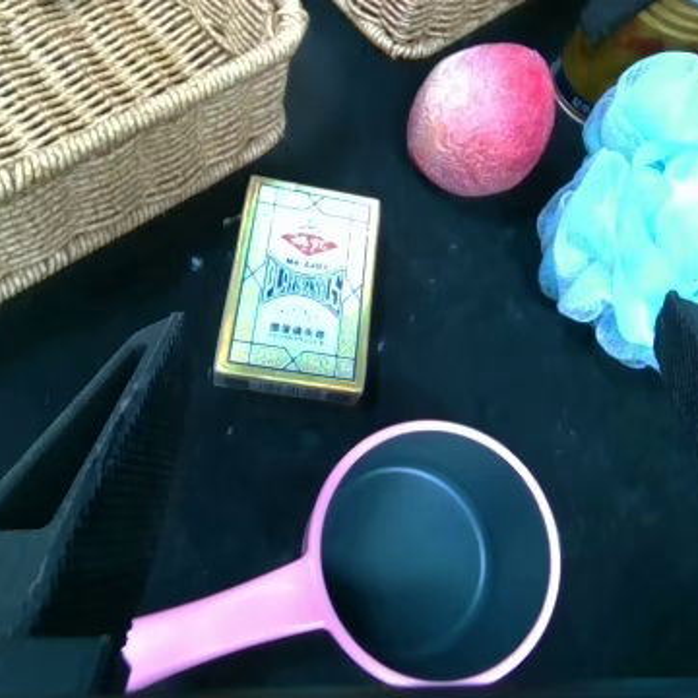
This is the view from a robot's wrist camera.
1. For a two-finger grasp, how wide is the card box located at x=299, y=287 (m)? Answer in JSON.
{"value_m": 0.060}
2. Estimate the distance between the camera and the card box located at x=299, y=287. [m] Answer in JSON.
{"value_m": 0.266}
